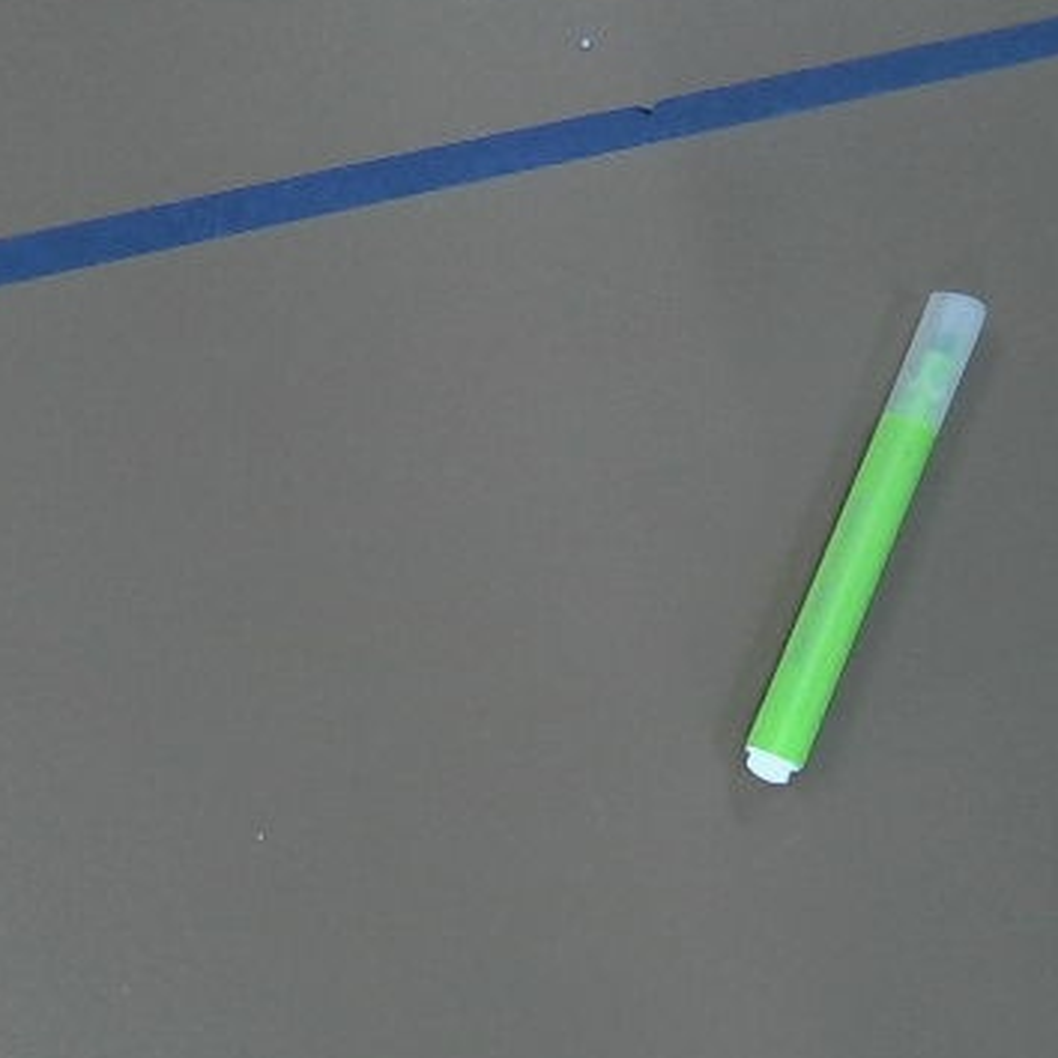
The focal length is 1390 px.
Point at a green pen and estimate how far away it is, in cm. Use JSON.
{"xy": [844, 587], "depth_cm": 34.9}
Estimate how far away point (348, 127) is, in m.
0.33
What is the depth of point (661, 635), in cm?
35.1
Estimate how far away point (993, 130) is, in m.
0.37
